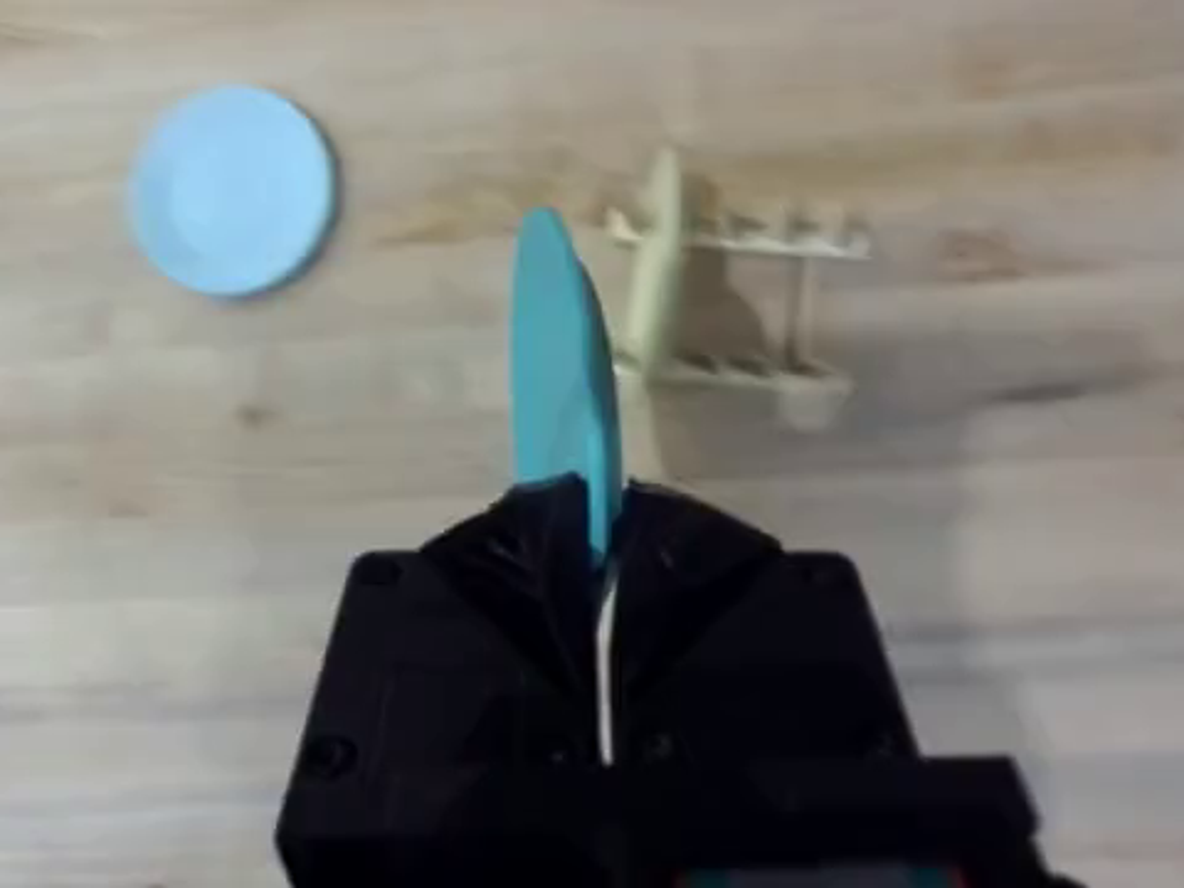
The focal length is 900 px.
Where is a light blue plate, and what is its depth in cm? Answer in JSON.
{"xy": [233, 171], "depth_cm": 49.0}
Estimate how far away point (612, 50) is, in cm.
46.9
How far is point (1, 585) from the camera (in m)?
0.509
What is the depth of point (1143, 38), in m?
0.435
